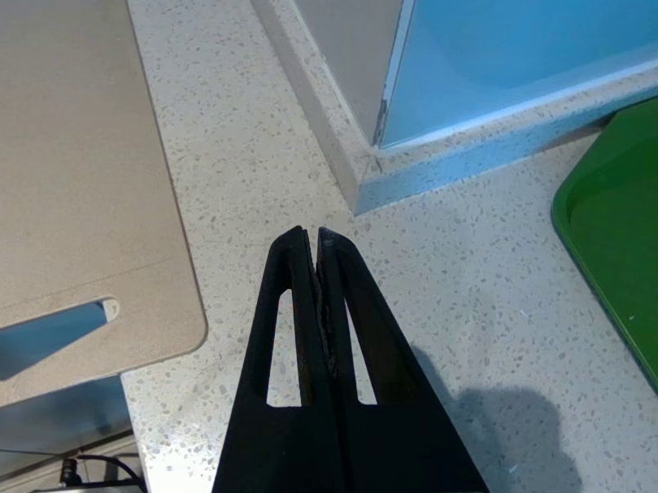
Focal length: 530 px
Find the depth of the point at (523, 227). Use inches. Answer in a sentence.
From the lens, the point at (523, 227) is about 13.4 in away.

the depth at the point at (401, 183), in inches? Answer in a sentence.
The point at (401, 183) has a depth from the camera of 12.8 in.

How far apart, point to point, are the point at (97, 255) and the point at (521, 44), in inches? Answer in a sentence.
The direct distance between the point at (97, 255) and the point at (521, 44) works out to 10.6 in.

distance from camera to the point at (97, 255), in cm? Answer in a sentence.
The range from the camera to the point at (97, 255) is 32.0 cm.

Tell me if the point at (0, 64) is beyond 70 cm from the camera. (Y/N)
N

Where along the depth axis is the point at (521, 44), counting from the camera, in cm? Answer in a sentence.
From the lens, the point at (521, 44) is about 27.7 cm away.

